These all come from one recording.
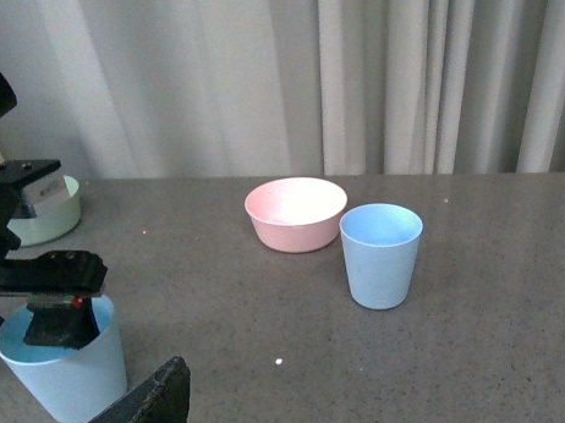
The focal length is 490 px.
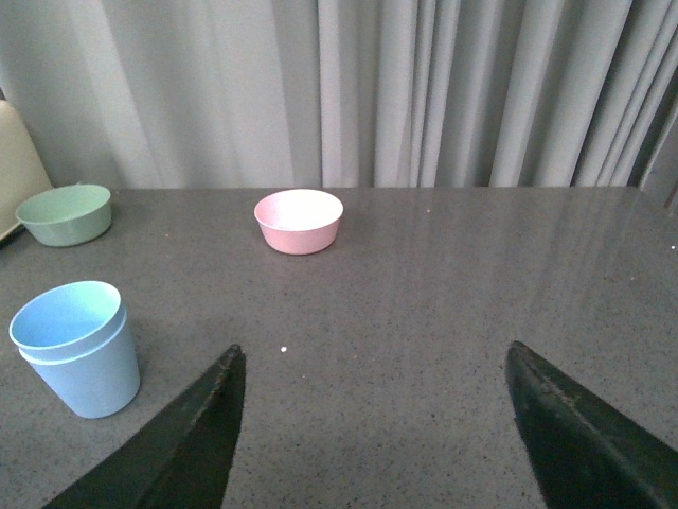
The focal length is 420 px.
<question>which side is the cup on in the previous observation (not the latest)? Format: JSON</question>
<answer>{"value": "right"}</answer>
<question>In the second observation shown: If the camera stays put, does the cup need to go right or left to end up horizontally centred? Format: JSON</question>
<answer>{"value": "right"}</answer>
